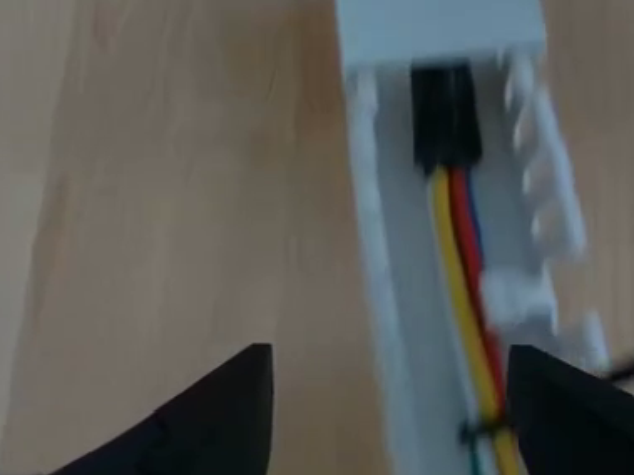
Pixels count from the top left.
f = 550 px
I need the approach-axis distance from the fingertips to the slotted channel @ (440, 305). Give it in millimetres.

Estimated 56mm.

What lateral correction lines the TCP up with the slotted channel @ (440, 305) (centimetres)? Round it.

Maybe 2cm to the right.

